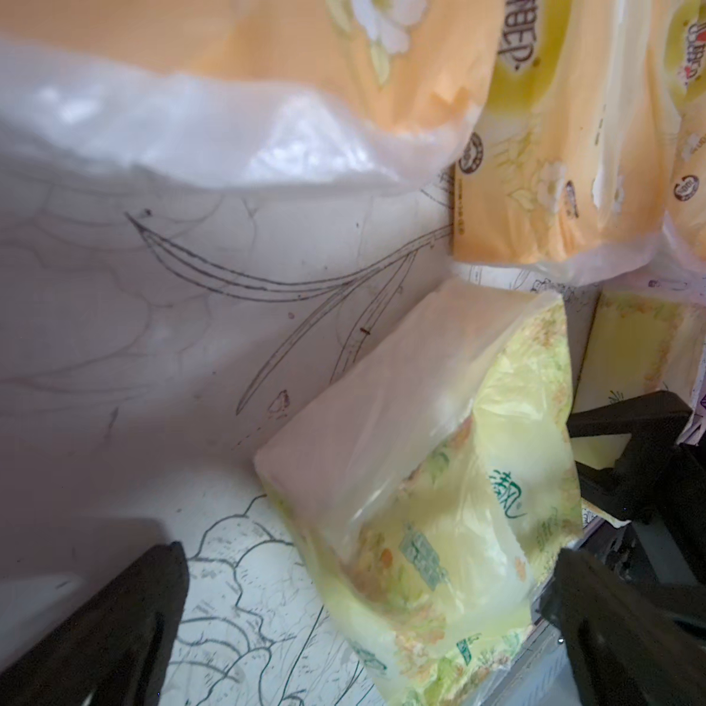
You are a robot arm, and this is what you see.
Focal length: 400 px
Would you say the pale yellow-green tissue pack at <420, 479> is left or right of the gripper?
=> Right.
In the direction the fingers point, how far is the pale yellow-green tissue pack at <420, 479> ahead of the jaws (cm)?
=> Approx. 1.5 centimetres.
